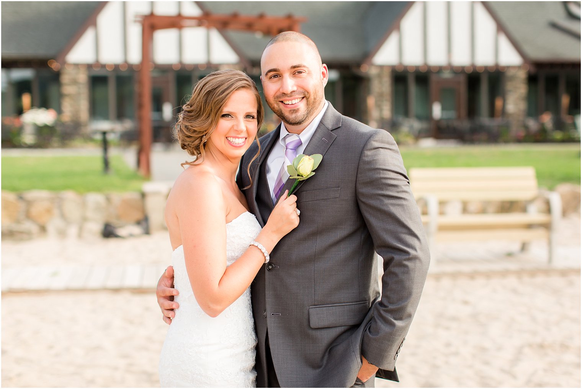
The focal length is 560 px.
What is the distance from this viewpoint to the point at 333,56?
23.2m

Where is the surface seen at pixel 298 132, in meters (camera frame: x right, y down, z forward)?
(0.03, -0.27, 2.40)

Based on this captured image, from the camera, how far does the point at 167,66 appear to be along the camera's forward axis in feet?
70.7

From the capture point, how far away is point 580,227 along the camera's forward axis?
8.84 metres

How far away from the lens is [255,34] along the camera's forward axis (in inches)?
938

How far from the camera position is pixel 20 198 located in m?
8.55

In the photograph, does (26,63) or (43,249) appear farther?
(26,63)

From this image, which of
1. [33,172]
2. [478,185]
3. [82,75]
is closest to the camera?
[478,185]

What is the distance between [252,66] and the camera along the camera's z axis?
75.1 ft

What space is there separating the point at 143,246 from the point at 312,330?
19.3 feet

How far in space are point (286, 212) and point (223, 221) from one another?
0.25m

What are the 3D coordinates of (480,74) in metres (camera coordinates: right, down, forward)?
(8.27, -5.26, 24.45)

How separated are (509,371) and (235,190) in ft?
9.16

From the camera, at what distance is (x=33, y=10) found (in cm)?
2369

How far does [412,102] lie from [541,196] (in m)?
16.2

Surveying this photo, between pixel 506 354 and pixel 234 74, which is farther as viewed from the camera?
pixel 506 354

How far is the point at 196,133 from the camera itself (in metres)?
2.29

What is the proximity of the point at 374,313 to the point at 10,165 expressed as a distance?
13168 millimetres

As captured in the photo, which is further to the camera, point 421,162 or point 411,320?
point 421,162

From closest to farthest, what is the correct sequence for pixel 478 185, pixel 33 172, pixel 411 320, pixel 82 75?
pixel 411 320, pixel 478 185, pixel 33 172, pixel 82 75

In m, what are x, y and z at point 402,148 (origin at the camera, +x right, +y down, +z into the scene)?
(3.76, -1.54, 18.81)

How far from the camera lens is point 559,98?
25297mm

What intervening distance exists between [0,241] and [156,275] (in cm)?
210
